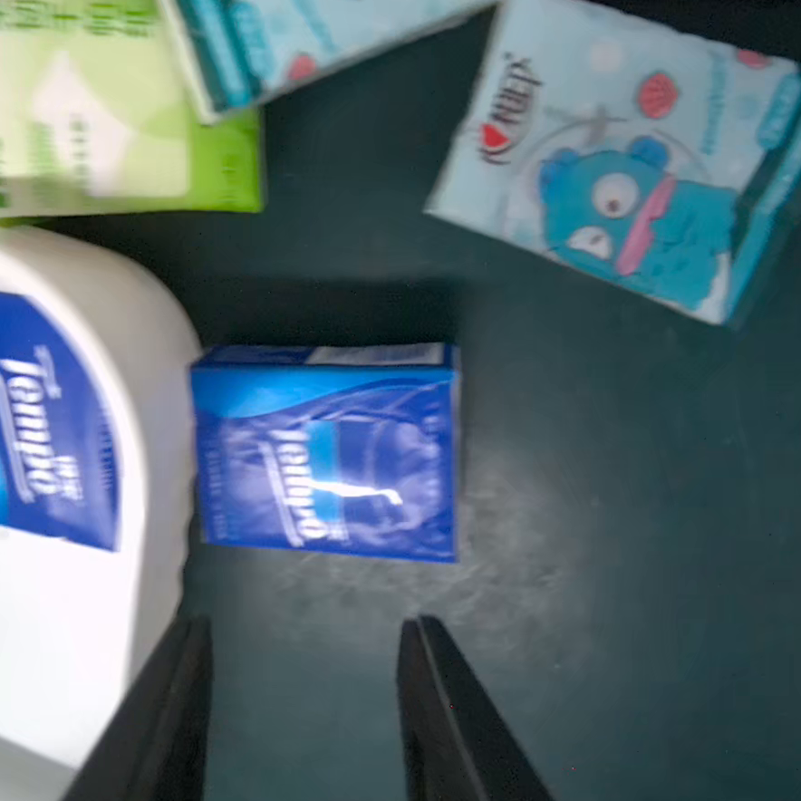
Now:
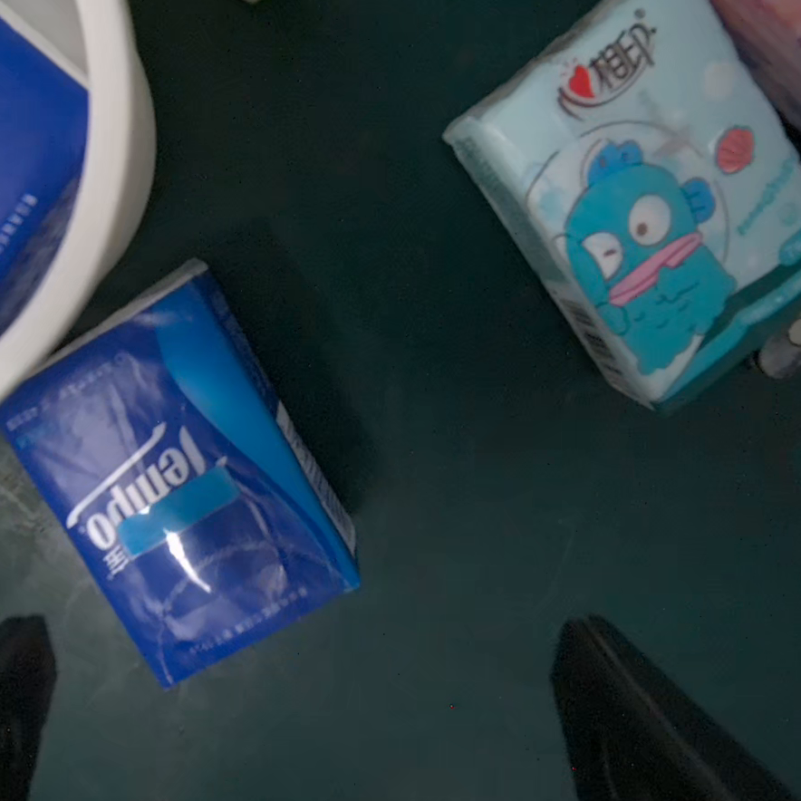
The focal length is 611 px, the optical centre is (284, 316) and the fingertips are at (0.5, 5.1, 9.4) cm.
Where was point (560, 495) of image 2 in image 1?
[711, 419]
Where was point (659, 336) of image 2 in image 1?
[685, 275]
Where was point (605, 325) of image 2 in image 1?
[634, 290]
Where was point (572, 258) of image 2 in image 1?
[569, 260]
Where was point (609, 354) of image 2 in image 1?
[661, 303]
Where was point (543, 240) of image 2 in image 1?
[543, 256]
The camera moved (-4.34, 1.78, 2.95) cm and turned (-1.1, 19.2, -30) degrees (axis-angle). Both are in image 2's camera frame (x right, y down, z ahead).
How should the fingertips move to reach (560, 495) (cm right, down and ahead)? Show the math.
Match in image 1: (711, 419)
Lens distortion: small
Corrected for the turn = (711, 419) rotated by (1.1, -19.2, 30) degrees = (377, 519)
Parallax in x = 377 - 560 = -183 px
Pixels from centre = 377 - 284 = 93 px
Depth = (focal length × move right - pixels from centre × move ahead) / parallax = (611 × (-4.34) - 93 × 2.95) / (-183) = (-2651.74 - 274.35) / (-183) = -2926.09 / (-183) = 16.0 cm
Right of the camera ≈ 7.2 cm
Down from the camera ≈ 4.4 cm
From the fingertips = (right, down, depth) - fingertips = (7.2, 4.4, 16.0) - (0.5, 5.1, 9.4) = (6.7, -0.7, 6.6) cm
Would closing now pinch that exact spot? no
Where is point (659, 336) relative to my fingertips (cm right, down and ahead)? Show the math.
Match in image 1: (685, 275)
Lens distortion: small
Corrected for the turn = (685, 275) rotated by (1.1, -19.2, 30) degrees = (420, 400)
Parallax in x = 420 - 659 = -239 px
Pixels from centre = 420 - 284 = 136 px
Depth = (focal length × move right - pixels from centre × move ahead) / parallax = (611 × (-4.34) - 136 × 2.95) / (-239) = (-2651.74 - 401.2) / (-239) = -3052.94 / (-239) = 12.8 cm
Right of the camera = (x - centre x) × depth / focal length = (659 - 284) × 12.8 / 611 = 7.9 cm
Down from the camera = (y - centre y) × depth / focal length = (336 - 316) × 12.8 / 611 = 0.4 cm
From the fingertips = (right, down, depth) - fingertips = (7.9, 0.4, 12.8) - (0.5, 5.1, 9.4) = (7.4, -4.7, 3.4) cm
Would closing now pinch that exact spot? no
